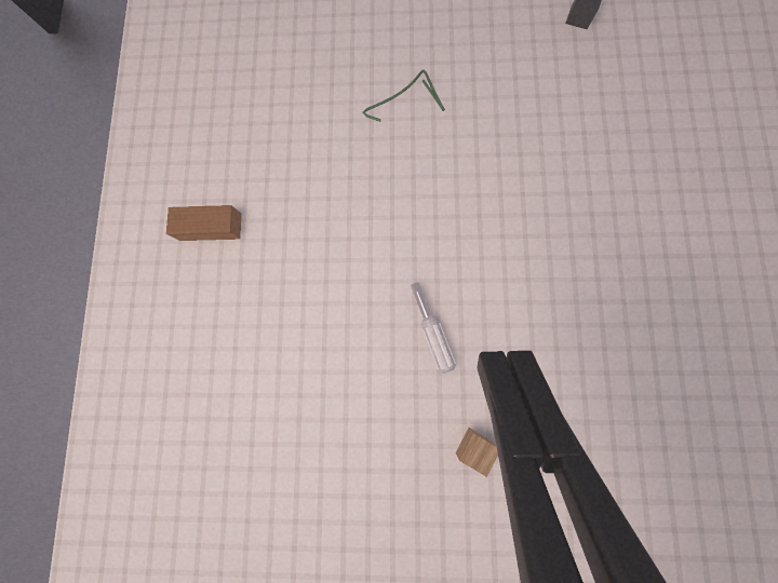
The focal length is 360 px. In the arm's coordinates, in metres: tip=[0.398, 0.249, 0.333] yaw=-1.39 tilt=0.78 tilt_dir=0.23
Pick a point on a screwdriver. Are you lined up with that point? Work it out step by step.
Screwdriver: at (433, 334)
Spot straight below the gripper: (433, 352)
Gap right in the image ≈ 0.001 m
Gap up in the image ≈ 0.019 m
Image right, in the arm's axes = (cos(yaw), sin(yaw)) = (cos(-1.39), sin(-1.39)) = (0.180, -0.984)
Image up, in the arm's axes = (-sin(yaw), cos(yaw)) = (0.984, 0.180)
Move = gap right × image right + gap up × image up = 0.001 × (0.180, -0.984) + 0.019 × (0.984, 0.180) = (0.019, 0.002) m
Target = tip + move = (0.398, 0.249) + (0.019, 0.002) = (0.417, 0.251) m
Distance to move = √(0.019² + 0.002²) = 0.019 m
Lined up (within 0.02 m)? 0.019 < 0.02, so yes
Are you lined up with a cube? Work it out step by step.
Cube: at (477, 451)
Spot straight below the gripper: (433, 352)
Gap right in the image ≈ 0.036 m
Gap up in the image ≈ -0.093 m
Image right, in the arm's axes = (cos(yaw), sin(yaw)) = (cos(-1.39), sin(-1.39)) = (0.180, -0.984)
Image up, in the arm's axes = (-sin(yaw), cos(yaw)) = (0.984, 0.180)
Move = gap right × image right + gap up × image up = 0.036 × (0.180, -0.984) + (-0.093) × (0.984, 0.180) = (-0.085, -0.052) m
Target = tip + move = (0.398, 0.249) + (-0.085, -0.052) = (0.313, 0.197) m
Distance to move = √((-0.085)² + (-0.052)²) = 0.100 m
Lined up (within 0.02 m)? 0.100 ≥ 0.02, so no
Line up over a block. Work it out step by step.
Block: at (203, 222)
Spot straight below the gripper: (433, 352)
Gap right in the image ≈ -0.244 m
Gap up in the image ≈ 0.147 m
Image right, in the arm's axes = (cos(yaw), sin(yaw)) = (cos(-1.39), sin(-1.39)) = (0.180, -0.984)
Image up, in the arm's axes = (-sin(yaw), cos(yaw)) = (0.984, 0.180)
Move = gap right × image right + gap up × image up = -0.244 × (0.180, -0.984) + 0.147 × (0.984, 0.180) = (0.101, 0.267) m
Target = tip + move = (0.398, 0.249) + (0.101, 0.267) = (0.499, 0.516) m
Distance to move = √(0.101² + 0.267²) = 0.285 m
Lined up before moving (within 0.02 m)? 0.285 ≥ 0.02, so no
